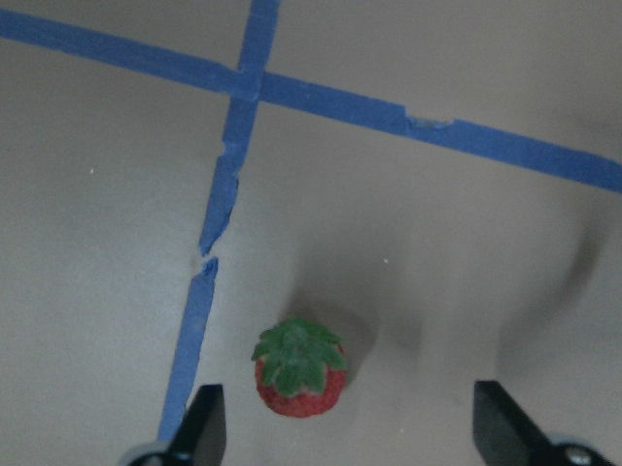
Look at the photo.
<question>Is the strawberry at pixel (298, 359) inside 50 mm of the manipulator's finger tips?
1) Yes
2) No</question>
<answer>1</answer>
